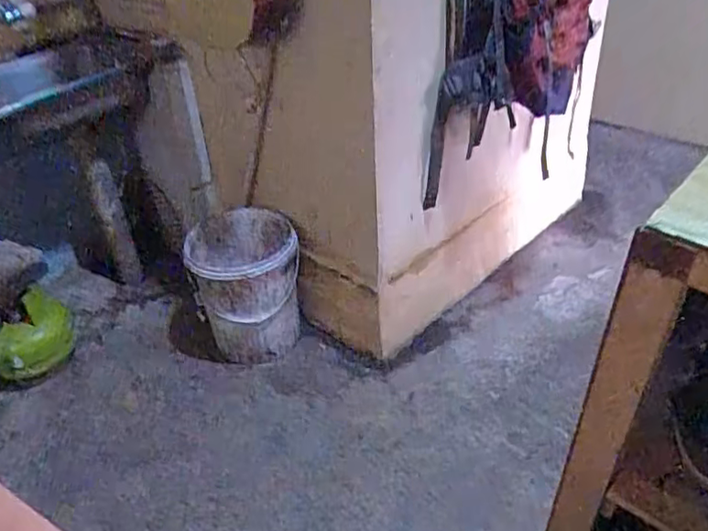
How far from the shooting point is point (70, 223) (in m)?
1.788

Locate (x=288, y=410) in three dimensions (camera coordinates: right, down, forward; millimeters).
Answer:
(-173, 381, 1622)

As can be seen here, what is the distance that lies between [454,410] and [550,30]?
100.4 cm

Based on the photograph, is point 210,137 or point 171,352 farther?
point 171,352

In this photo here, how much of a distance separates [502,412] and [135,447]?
93.3 centimetres

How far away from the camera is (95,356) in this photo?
1710mm

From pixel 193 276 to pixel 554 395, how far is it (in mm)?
991

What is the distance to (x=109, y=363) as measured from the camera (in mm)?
1702

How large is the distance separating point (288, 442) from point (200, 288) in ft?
1.505

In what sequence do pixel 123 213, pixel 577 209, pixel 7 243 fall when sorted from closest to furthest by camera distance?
pixel 7 243 < pixel 123 213 < pixel 577 209

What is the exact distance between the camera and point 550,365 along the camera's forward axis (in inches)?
66.97

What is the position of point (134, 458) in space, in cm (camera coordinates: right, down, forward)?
(-53.5, 46.9, 149.5)

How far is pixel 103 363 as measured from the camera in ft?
5.580

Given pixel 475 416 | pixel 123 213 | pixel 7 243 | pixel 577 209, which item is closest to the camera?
pixel 7 243

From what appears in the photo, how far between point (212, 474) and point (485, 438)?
2.225ft

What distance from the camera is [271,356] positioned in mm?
1686

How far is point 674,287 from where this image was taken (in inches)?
20.94

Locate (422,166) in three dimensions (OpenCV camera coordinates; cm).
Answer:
(18.2, -26.4, 164.5)

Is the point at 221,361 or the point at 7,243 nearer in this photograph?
the point at 7,243

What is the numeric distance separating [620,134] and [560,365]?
1.216 metres

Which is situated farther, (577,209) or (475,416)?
(577,209)

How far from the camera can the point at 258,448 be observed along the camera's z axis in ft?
5.058

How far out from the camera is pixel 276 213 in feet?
5.381
